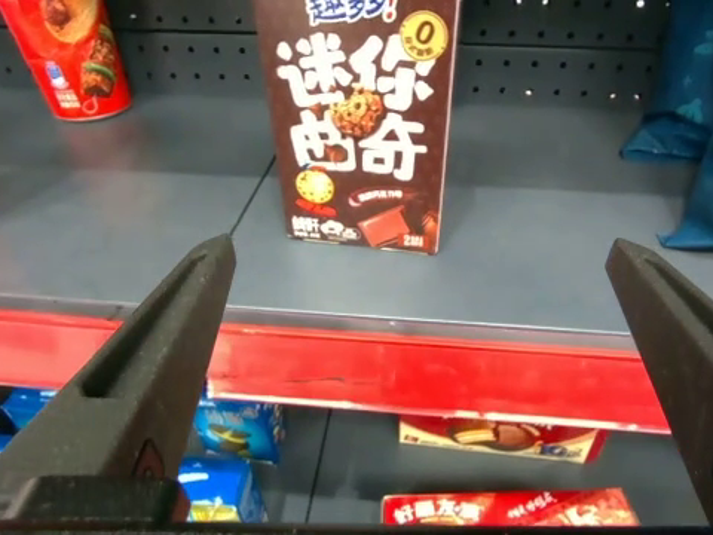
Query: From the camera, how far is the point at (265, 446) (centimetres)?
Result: 64.6
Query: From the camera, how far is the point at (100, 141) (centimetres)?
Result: 41.9
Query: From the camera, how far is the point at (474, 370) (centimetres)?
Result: 24.1
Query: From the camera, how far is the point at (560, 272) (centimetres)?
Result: 26.9
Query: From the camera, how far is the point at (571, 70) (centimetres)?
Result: 45.3
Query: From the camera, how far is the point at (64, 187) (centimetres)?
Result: 36.1
